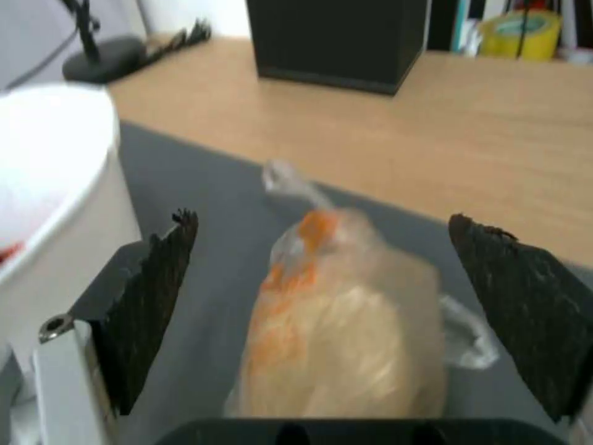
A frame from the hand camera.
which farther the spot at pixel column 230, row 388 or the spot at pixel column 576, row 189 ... the spot at pixel column 576, row 189
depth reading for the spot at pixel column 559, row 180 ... 21.1 cm
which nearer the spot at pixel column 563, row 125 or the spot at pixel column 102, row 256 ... the spot at pixel column 102, row 256
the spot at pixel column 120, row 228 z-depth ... 17.6 cm
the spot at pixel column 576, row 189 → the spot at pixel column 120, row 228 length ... 29.6 cm
